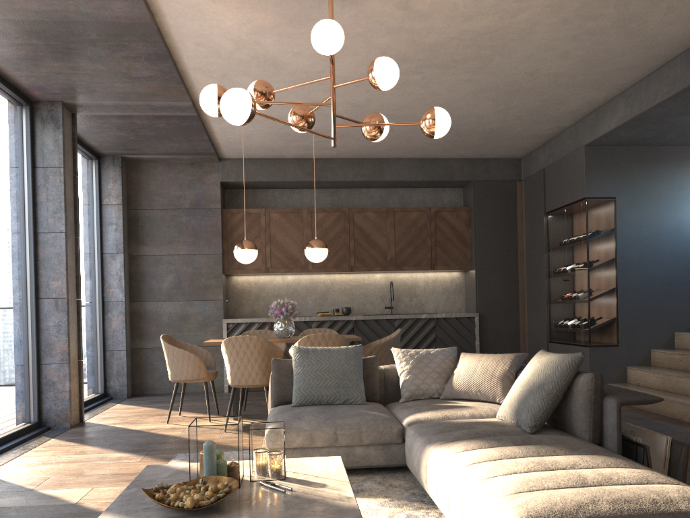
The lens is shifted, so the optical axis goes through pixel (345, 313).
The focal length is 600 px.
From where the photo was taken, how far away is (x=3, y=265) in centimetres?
489

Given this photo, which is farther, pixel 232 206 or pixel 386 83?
pixel 232 206

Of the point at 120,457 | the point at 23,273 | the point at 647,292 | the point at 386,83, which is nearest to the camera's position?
the point at 386,83

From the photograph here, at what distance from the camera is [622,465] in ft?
7.97

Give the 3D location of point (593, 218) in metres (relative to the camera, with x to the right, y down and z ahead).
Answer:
(2.71, -1.03, 6.47)

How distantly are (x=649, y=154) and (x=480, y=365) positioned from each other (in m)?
3.96

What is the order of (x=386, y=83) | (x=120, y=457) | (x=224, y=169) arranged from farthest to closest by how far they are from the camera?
(x=224, y=169) → (x=120, y=457) → (x=386, y=83)

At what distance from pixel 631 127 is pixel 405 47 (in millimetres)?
2640

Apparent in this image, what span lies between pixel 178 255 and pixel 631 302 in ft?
18.0

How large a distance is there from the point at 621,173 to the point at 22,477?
6.31 m

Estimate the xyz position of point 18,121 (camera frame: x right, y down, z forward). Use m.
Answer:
(-2.87, -1.69, 5.23)

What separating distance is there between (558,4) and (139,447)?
4.41 m

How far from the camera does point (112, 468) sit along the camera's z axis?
402 cm

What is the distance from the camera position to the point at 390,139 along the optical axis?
7.12 m

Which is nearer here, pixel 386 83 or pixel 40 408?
pixel 386 83

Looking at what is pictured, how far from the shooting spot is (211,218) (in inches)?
306

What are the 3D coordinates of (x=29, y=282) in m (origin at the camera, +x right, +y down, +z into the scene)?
(-2.85, -0.28, 5.36)

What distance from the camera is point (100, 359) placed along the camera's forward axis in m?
7.28

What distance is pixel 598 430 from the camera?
9.68 ft

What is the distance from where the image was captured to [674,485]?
217 cm

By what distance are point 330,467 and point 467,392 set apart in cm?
169

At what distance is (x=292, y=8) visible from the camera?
3982 mm

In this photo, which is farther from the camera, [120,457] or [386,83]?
[120,457]
